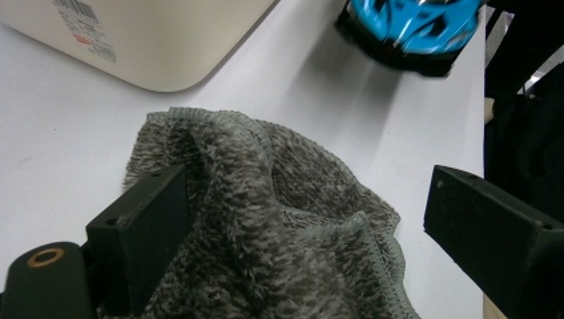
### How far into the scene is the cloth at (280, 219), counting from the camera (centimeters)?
9.3 centimeters

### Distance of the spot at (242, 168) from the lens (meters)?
0.093 meters

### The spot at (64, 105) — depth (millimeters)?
178 millimeters

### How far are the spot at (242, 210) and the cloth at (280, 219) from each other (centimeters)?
1.3 centimeters

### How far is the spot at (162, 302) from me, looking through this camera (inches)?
3.4 inches

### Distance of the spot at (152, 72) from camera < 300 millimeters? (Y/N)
Y

